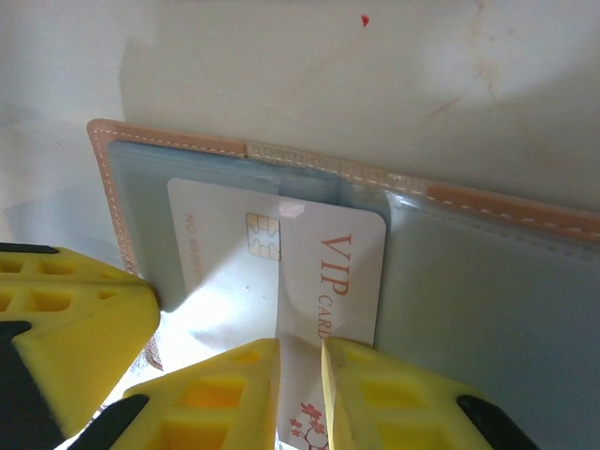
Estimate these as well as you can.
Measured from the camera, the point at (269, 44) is 7.6 centimetres away.
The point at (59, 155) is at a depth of 14.4 centimetres.
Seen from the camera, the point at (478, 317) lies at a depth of 7.2 centimetres.
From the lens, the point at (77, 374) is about 9.6 centimetres away.
